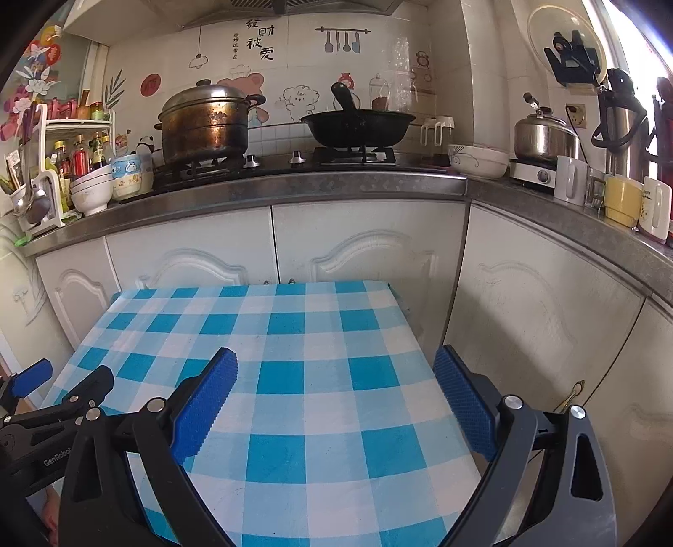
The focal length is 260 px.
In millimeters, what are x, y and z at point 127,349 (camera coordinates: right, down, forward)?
(-342, 115, 303)

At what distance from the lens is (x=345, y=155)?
2.120ft

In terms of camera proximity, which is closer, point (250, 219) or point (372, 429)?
point (372, 429)

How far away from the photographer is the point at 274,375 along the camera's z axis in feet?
0.977

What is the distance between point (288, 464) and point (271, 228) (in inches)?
15.57

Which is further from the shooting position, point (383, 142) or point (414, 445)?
point (383, 142)

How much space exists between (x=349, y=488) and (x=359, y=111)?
64.3 cm

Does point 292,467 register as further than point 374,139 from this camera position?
No

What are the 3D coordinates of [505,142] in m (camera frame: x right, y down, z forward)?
(0.598, -0.488, 0.691)

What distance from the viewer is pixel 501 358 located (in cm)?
41.9

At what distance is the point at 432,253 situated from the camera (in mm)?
547

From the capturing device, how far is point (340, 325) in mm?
391

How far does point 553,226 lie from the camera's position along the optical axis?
267 millimetres

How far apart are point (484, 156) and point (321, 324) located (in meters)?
0.514

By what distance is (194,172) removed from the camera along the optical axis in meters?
0.538

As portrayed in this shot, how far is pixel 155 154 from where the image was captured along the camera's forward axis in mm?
758

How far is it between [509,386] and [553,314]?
0.177 meters
